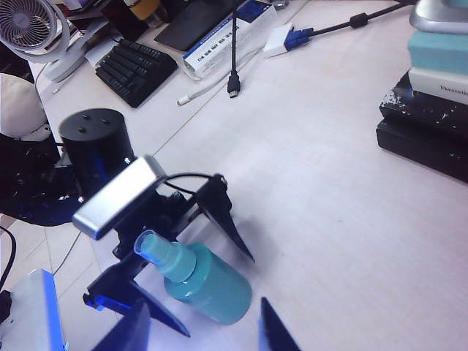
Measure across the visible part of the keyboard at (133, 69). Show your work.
Physical size ≈ 12.4 cm
Endpoints: (114, 90), (153, 49)
Size in the image = √((153 − 114)² + (90 − 49)²) = 57 px
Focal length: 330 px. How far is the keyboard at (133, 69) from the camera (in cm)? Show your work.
Depth = focal length × physical size / size in the image = 330 × 12.4 / 57 = 71.8 cm
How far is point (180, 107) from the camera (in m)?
0.60
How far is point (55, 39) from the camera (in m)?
1.01
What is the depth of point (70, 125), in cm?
27.2
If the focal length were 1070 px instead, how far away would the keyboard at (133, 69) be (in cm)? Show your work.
Depth = focal length × physical size / size in the image = 1070 × 12.4 / 57 = 232.8 cm
